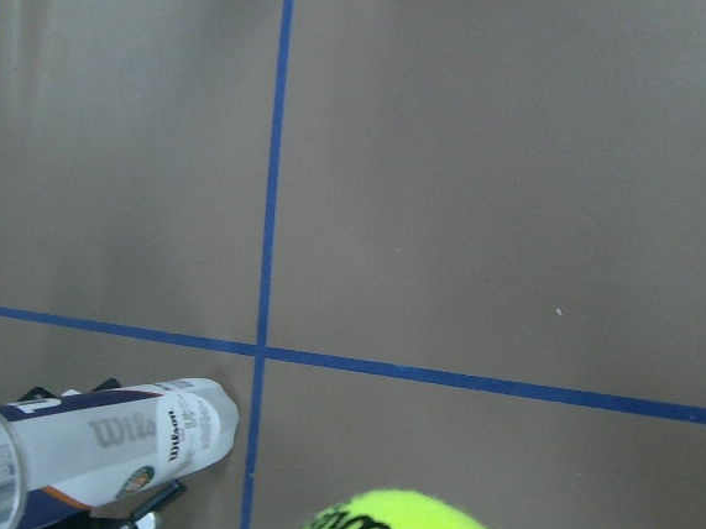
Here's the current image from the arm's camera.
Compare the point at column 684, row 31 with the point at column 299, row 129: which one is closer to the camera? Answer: point at column 684, row 31
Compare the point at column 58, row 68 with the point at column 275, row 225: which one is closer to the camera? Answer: point at column 275, row 225
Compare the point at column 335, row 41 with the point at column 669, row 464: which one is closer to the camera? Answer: point at column 669, row 464
